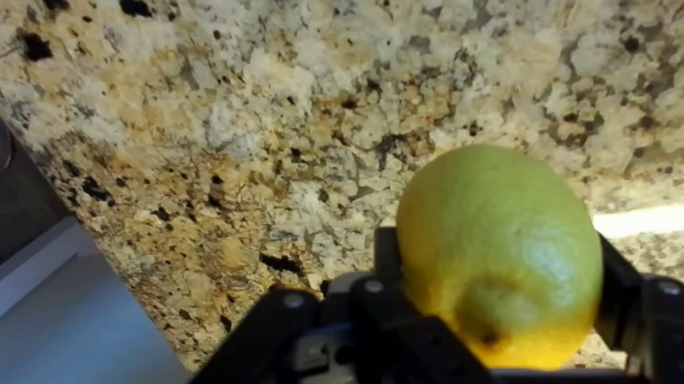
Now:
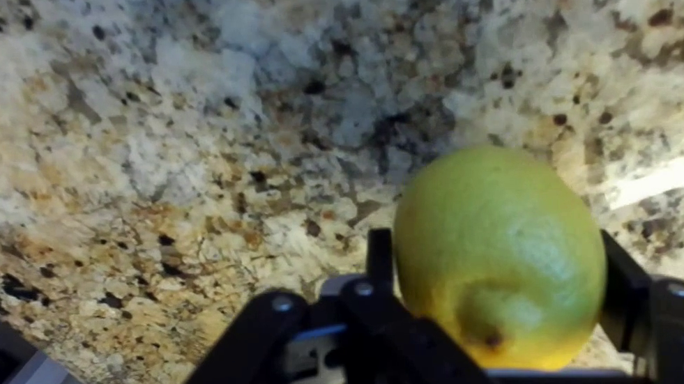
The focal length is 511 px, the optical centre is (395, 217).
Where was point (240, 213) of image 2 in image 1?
[276, 173]
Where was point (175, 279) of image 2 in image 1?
[214, 209]
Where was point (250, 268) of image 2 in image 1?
[271, 214]
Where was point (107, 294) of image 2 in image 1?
[159, 208]
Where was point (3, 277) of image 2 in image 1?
[85, 177]
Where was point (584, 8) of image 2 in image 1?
[526, 100]
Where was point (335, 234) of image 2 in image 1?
[338, 203]
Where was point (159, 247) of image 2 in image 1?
[210, 184]
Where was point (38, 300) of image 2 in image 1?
[106, 200]
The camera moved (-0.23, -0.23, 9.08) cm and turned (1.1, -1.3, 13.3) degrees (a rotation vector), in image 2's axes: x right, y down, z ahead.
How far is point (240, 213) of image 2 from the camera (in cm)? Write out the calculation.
Same point in image 1: (276, 173)
Lens distortion: small
With the camera's turn undone = (276, 173) rotated by (-1.1, 1.3, -13.3) degrees = (282, 210)
Shift in x = 282 − 240 = 42 px
Pixels from centre = 282 − 395 = -113 px
Depth = (focal length × move right − pixels from centre × move ahead) / shift = (511 × (-0.23) − (-113) × 9.08) / 42 = (-117.53 − (-1026.04)) / 42 = 908.51 / 42 = 21.6 cm
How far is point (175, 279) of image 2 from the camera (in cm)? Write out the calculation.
Same point in image 1: (214, 209)
Lens distortion: small
With the camera's turn undone = (214, 209) rotated by (-1.1, 1.3, -13.3) degrees = (231, 259)
Shift in x = 231 − 175 = 56 px
Pixels from centre = 231 − 395 = -164 px
Depth = (focal length × move right − pixels from centre × move ahead) / shift = (511 × (-0.23) − (-164) × 9.08) / 56 = (-117.53 − (-1489.12)) / 56 = 1371.59 / 56 = 24.5 cm
